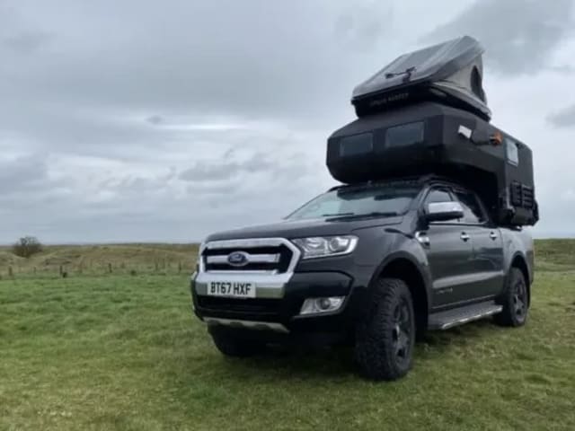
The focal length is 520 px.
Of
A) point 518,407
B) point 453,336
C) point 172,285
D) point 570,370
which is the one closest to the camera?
point 518,407

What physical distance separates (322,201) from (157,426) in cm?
295

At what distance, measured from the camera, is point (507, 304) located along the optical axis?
623 centimetres

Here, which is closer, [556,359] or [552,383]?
[552,383]

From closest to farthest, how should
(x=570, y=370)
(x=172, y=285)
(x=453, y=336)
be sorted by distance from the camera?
(x=570, y=370), (x=453, y=336), (x=172, y=285)

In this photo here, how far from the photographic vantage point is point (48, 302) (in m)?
8.40

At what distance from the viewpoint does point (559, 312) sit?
23.8ft

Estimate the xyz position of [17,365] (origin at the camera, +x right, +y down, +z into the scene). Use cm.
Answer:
(-257, 143, 495)

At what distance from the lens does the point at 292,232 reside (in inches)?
152

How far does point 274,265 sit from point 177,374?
58.6 inches

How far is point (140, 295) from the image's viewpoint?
29.8 feet

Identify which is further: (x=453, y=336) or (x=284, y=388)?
(x=453, y=336)

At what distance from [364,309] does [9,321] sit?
5.47m

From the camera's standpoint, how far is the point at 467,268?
5.25 metres

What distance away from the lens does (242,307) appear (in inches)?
152

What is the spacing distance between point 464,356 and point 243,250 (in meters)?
2.36

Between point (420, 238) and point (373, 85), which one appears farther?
point (373, 85)

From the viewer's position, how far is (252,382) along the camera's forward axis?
416 cm

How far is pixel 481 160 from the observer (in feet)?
19.8

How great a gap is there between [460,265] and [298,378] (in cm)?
203

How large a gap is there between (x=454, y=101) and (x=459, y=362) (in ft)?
10.1

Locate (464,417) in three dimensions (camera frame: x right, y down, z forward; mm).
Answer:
(1114, 1272, 3285)

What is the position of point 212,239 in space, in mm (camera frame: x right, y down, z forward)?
(-627, 199, 4352)
